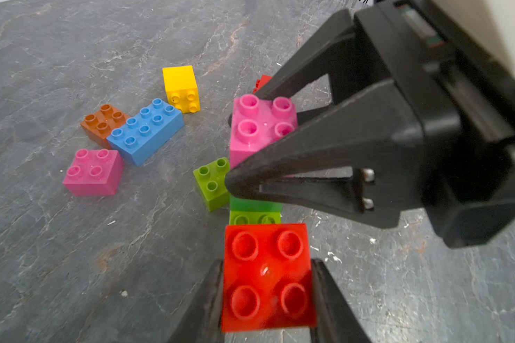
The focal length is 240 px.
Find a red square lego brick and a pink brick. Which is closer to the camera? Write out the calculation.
Red square lego brick: at (266, 257), depth ≈ 8.6 cm
Pink brick: at (96, 168), depth ≈ 19.0 cm
Comparison: 8.6 < 19.0
Closer: red square lego brick
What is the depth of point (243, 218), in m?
0.139
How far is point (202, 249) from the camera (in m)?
0.184
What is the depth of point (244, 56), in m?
0.351
